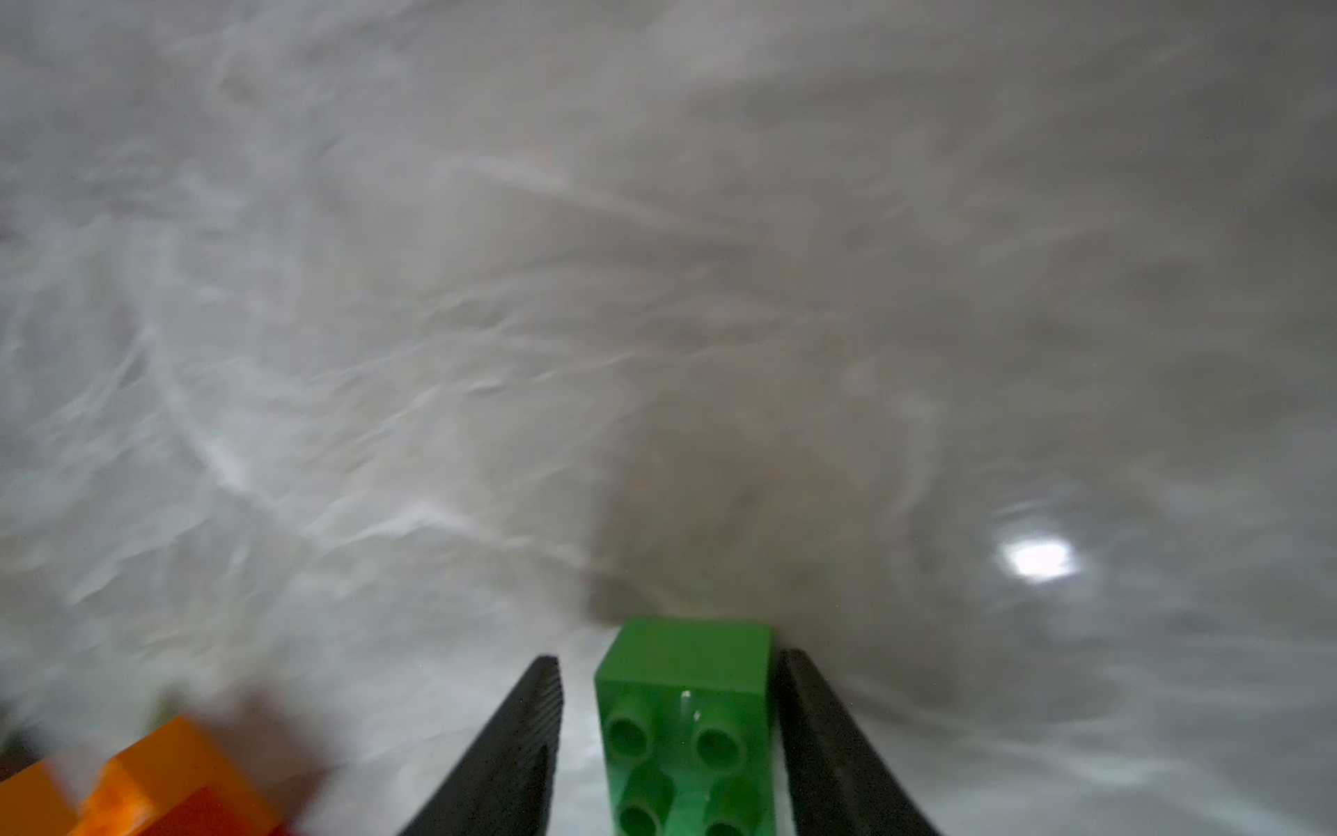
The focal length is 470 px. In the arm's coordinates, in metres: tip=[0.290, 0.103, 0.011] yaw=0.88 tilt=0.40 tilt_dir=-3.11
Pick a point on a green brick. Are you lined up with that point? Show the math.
Green brick: pixel (689, 725)
Spot straight below the gripper: (668, 683)
Error right in the image ≈ 0.007 m
Error up in the image ≈ 0.004 m
Image right, in the arm's axes = (cos(yaw), sin(yaw)) = (cos(0.88), sin(0.88)) = (0.637, 0.771)
Image up, in the arm's axes = (-sin(yaw), cos(yaw)) = (-0.771, 0.637)
Move = error right × image right + error up × image up = 0.007 × (0.637, 0.771) + 0.004 × (-0.771, 0.637) = (0.001, 0.008) m
New position = tip + move = (0.290, 0.103) + (0.001, 0.008) = (0.291, 0.111) m
Distance to move = √(0.001² + 0.008²) = 0.008 m
Lined up (within 0.02 m)? 0.008 < 0.02, so yes
